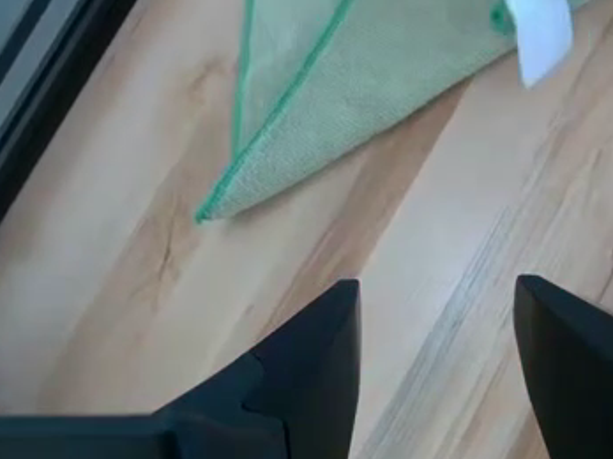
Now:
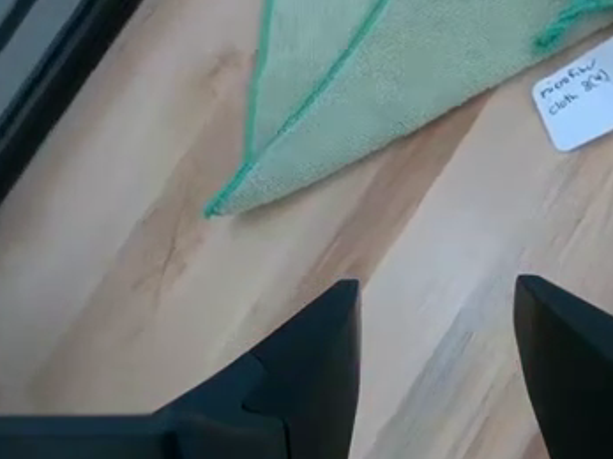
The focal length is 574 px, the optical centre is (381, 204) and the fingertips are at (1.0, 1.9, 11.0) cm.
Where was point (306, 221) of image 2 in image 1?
[295, 219]
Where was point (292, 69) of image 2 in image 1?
[271, 71]
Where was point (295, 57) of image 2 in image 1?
[275, 58]
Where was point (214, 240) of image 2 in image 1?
[207, 245]
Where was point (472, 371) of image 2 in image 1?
[464, 357]
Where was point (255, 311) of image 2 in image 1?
[250, 310]
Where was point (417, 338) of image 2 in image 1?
[409, 327]
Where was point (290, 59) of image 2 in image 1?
[270, 61]
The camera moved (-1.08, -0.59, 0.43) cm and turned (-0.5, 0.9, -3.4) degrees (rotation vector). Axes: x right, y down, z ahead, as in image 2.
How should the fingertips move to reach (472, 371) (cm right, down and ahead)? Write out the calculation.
Match in image 1: (464, 357)
Lens distortion: small
With the camera's turn undone = (464, 357) rotated by (0.5, -0.9, 3.4) degrees = (446, 356)
Shift in x = 446 - 472 = -26 px
Pixels from centre = 446 - 381 = 65 px
Depth = (focal length * move right - pixels from centre * move ahead) / shift = (574 * (-1.08) - 65 * 0.43) / (-26) = (-619.92 - 27.95) / (-26) = -647.87 / (-26) = 24.9 cm
Right of the camera = (x - centre x) * depth / focal length = (472 - 381) * 24.9 / 574 = 3.9 cm
Down from the camera = (y - centre y) * depth / focal length = (371 - 204) * 24.9 / 574 = 7.2 cm
Offset = (right, down, depth) - fingertips = (3.9, 7.2, 24.9) - (1.0, 1.9, 11.0) = (2.9, 5.3, 13.9) cm
Between the fingers? no
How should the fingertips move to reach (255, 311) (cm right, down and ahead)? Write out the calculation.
Match in image 1: (250, 310)
Lens distortion: small
With the camera's turn undone = (250, 310) rotated by (0.5, -0.9, 3.4) degrees = (235, 297)
Shift in x = 235 - 255 = -20 px
Pixels from centre = 235 - 381 = -146 px
Depth = (focal length * move right - pixels from centre * move ahead) / shift = (574 * (-1.08) - (-146) * 0.43) / (-20) = (-619.92 - (-62.78)) / (-20) = -557.14 / (-20) = 27.9 cm
Right of the camera = (x - centre x) * depth / focal length = (255 - 381) * 27.9 / 574 = -6.1 cm
Down from the camera = (y - centre y) * depth / focal length = (311 - 204) * 27.9 / 574 = 5.2 cm
Offset = (right, down, depth) - fingertips = (-6.1, 5.2, 27.9) - (1.0, 1.9, 11.0) = (-7.1, 3.3, 16.9) cm
Between the fingers? no
